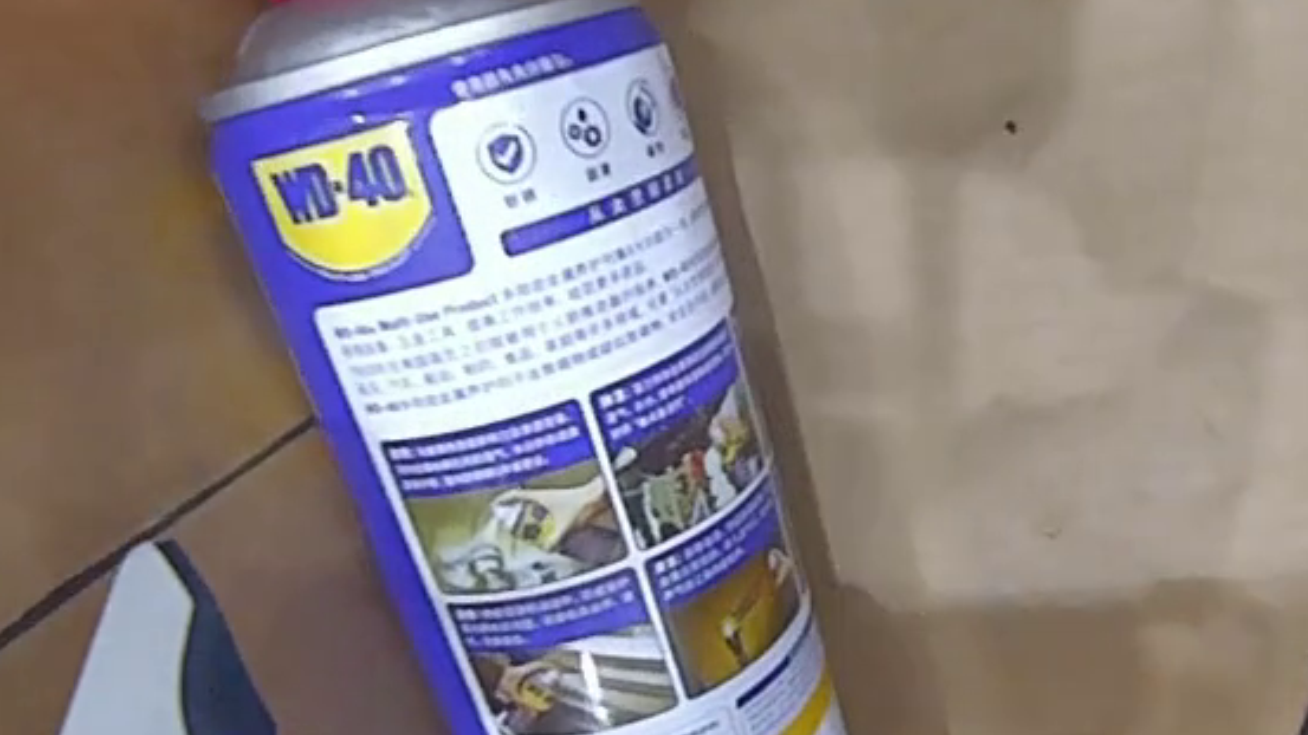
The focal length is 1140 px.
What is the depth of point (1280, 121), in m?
0.17
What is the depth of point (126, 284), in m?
0.14
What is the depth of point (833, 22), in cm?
17.3
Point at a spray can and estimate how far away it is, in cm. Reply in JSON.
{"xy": [552, 469], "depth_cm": 14.7}
